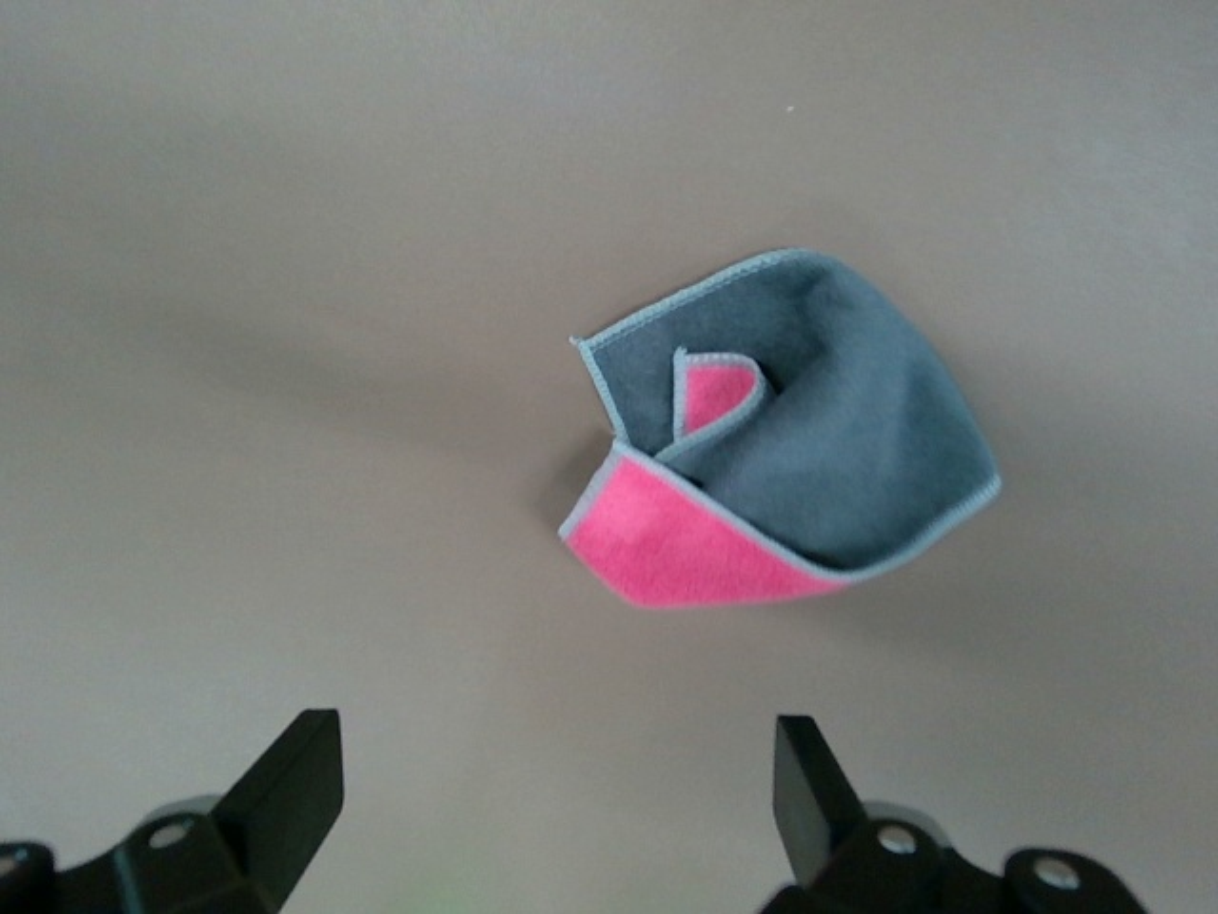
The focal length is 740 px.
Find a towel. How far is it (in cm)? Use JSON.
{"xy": [796, 448], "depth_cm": 31.8}
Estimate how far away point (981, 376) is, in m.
0.324
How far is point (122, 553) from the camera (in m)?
0.408
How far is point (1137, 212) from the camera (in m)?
0.292
